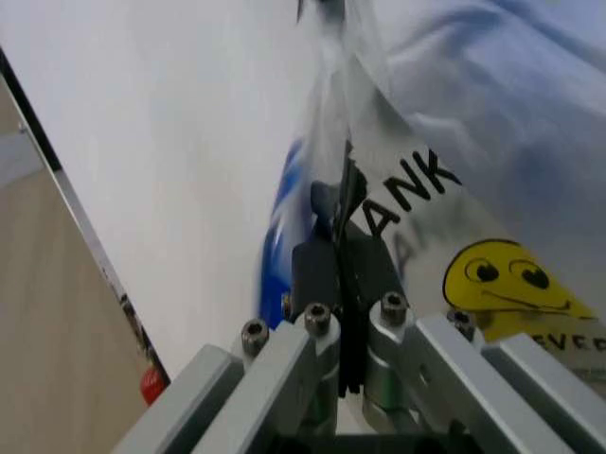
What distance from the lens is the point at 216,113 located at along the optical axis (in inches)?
15.26

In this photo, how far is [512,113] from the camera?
0.203 m

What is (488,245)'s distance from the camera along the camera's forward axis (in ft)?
0.767

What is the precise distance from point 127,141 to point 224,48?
0.957ft

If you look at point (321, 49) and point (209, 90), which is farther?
point (209, 90)

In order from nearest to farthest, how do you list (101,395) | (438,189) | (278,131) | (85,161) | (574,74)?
(574,74) → (438,189) → (278,131) → (85,161) → (101,395)

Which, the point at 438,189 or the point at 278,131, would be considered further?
the point at 278,131

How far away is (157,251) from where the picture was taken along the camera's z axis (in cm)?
59.9

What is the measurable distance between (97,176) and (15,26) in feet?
0.939

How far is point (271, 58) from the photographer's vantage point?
0.317 meters

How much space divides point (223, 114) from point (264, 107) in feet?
0.224

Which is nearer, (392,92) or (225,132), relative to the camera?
(392,92)

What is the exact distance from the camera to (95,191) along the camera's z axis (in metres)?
0.686

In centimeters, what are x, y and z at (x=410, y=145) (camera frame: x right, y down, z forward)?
(9.0, -5.1, 24.9)

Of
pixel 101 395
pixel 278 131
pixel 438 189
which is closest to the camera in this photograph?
pixel 438 189

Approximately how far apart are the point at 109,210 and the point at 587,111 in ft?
2.536

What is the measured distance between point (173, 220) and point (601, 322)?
535mm

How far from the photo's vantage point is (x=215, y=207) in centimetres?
44.8

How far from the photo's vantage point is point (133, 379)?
186.9 centimetres

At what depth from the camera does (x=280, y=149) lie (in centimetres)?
34.6

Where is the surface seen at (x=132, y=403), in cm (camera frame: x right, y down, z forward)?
(-101.8, 79.6, 184.0)

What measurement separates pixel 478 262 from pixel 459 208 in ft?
0.116

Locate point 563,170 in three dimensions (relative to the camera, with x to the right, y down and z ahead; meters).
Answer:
(0.176, -0.029, 0.202)
